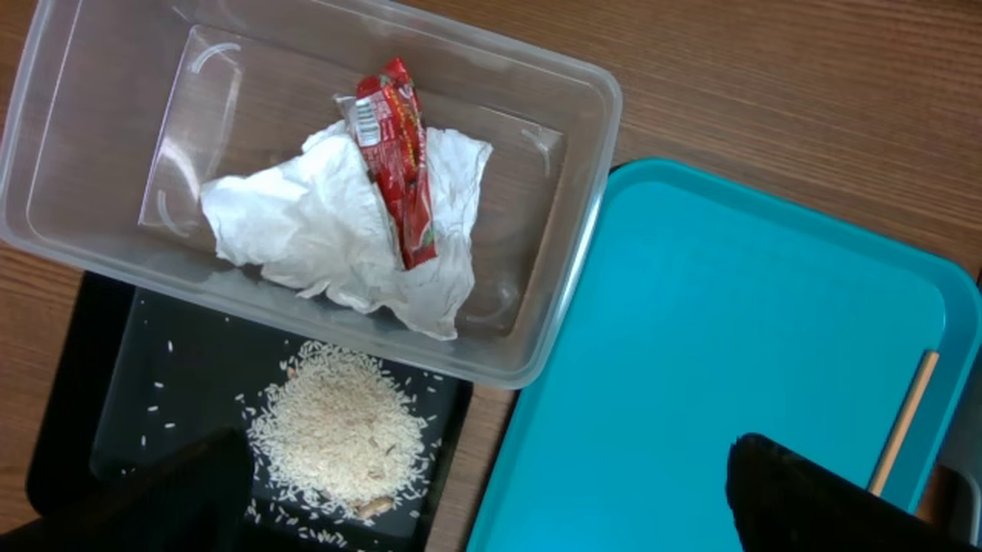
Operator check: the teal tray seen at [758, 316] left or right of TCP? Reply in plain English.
Relative to the gripper, the teal tray seen at [758, 316] is on the right.

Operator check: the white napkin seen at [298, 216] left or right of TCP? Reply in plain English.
Relative to the gripper, the white napkin seen at [298, 216] is on the left.

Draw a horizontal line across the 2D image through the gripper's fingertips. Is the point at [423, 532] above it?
No.

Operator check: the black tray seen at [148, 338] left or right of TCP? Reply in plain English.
Relative to the gripper, the black tray seen at [148, 338] is on the left.

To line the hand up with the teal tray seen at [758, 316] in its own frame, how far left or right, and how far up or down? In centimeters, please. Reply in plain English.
The sideways and vertical offset from the gripper's axis to the teal tray seen at [758, 316] is 20.0 centimeters right and 11.9 centimeters down.

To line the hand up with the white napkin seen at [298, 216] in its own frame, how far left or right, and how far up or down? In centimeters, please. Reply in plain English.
The alignment correction needed for the white napkin seen at [298, 216] in gripper coordinates is 13.7 centimeters left and 4.3 centimeters down.

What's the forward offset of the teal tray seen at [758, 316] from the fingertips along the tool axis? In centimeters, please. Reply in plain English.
The fingertips would come level with the teal tray seen at [758, 316] after a forward move of 25.3 centimeters.

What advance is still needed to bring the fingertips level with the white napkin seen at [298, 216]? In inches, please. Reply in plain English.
The approach depth from the fingertips to the white napkin seen at [298, 216] is about 10.3 inches.

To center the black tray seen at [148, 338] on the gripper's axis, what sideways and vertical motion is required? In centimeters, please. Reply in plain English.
To center the black tray seen at [148, 338] on the tool axis, the gripper moves 25.6 centimeters left and 12.9 centimeters down.

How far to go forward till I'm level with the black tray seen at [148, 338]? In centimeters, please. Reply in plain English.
The gripper's remaining advance to be level with the black tray seen at [148, 338] is 23.7 centimeters.

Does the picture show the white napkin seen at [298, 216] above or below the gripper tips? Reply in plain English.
In the picture, the white napkin seen at [298, 216] is above the gripper tips.

